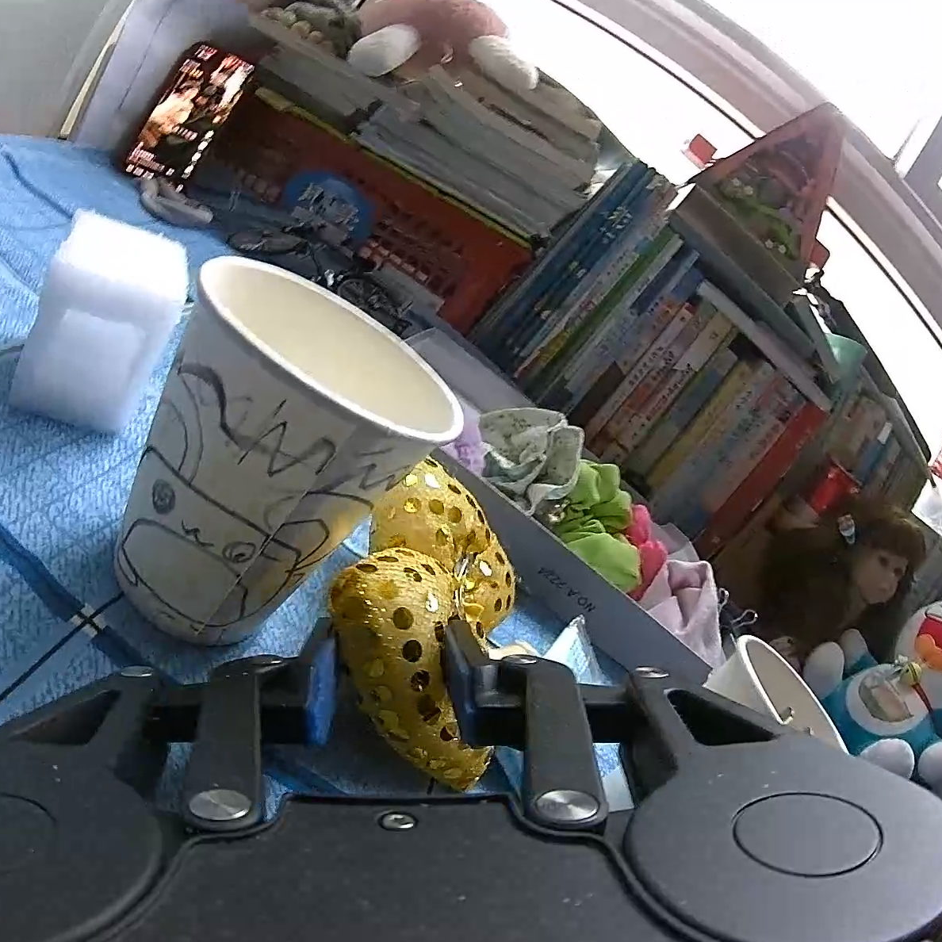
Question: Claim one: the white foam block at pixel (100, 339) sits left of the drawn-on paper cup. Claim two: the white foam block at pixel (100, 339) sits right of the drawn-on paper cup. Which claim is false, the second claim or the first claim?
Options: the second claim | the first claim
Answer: the second claim

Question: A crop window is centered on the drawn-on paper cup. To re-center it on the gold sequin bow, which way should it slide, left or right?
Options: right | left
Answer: right

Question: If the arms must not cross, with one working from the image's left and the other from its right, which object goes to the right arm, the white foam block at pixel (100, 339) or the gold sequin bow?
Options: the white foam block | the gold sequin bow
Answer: the gold sequin bow

